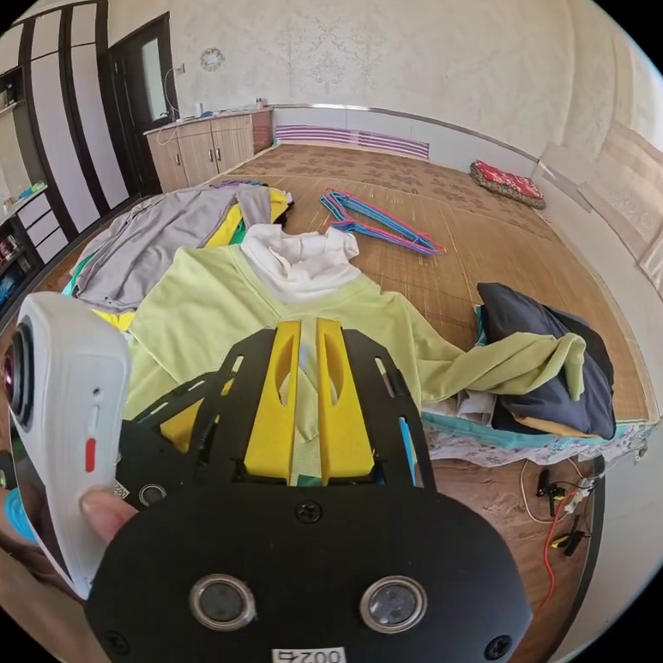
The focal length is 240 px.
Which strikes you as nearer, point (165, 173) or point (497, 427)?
point (497, 427)

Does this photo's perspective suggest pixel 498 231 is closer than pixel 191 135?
Yes

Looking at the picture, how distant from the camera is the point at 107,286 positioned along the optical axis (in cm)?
51.3

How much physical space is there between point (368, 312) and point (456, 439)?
1.263 ft

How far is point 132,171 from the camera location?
2.191 m

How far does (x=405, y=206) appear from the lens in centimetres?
108.5

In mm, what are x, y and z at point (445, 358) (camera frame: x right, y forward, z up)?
(247, 487, -58)

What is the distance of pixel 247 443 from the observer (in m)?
0.063

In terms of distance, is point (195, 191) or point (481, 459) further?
point (195, 191)

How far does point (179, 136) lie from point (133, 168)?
1497 mm

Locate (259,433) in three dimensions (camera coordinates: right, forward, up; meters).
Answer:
(-0.021, 0.066, -0.031)

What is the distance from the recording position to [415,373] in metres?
0.444

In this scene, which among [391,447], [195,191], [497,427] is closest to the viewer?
[391,447]

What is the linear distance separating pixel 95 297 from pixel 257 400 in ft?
2.727

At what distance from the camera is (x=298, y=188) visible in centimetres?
113.5

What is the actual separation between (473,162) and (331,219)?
2095 millimetres

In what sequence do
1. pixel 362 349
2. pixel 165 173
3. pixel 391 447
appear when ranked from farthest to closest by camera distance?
1. pixel 165 173
2. pixel 362 349
3. pixel 391 447

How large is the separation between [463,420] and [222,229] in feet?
2.704

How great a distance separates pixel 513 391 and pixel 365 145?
2.475m

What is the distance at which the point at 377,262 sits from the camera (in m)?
0.738

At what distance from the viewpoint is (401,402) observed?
79mm

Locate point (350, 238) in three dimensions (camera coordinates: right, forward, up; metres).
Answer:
(0.060, 0.689, 0.281)

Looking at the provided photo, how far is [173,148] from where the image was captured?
1701mm
